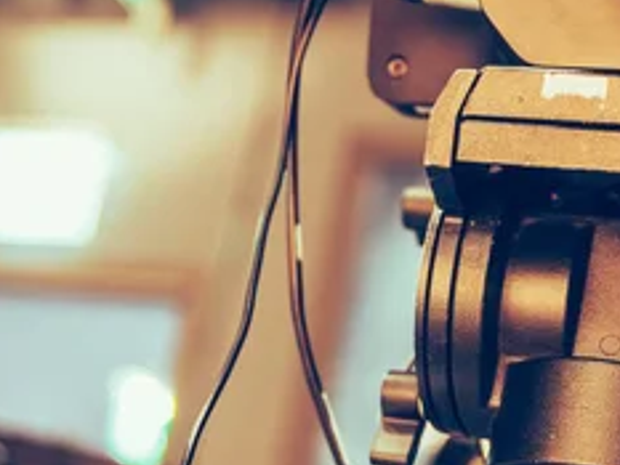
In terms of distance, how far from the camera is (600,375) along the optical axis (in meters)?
0.65

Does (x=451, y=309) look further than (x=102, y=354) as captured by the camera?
No

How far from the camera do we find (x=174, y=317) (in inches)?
127

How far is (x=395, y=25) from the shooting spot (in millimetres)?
801

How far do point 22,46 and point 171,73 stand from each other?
1.35ft

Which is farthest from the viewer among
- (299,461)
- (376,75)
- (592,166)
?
(299,461)

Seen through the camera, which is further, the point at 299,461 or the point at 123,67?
the point at 123,67

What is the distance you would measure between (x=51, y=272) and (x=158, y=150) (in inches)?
13.7

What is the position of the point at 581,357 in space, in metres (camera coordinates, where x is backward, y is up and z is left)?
(-0.66, -0.05, -0.12)

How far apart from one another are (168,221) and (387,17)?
96.0 inches

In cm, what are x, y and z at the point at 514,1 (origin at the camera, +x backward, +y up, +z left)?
(-71, 11, -9)

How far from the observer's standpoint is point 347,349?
2.96 meters

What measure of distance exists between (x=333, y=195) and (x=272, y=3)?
54 centimetres

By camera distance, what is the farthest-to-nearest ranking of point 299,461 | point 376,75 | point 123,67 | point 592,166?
point 123,67 → point 299,461 → point 376,75 → point 592,166

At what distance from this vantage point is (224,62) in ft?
11.0

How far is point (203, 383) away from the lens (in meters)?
3.04

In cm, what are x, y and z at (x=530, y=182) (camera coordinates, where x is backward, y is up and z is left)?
(-68, 2, -10)

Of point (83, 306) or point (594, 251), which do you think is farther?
point (83, 306)

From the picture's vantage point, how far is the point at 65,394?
326 centimetres

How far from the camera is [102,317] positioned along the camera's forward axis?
10.8ft

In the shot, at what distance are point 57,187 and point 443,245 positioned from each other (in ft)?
8.97

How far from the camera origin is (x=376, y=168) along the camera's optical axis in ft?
10.1

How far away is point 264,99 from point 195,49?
8.6 inches
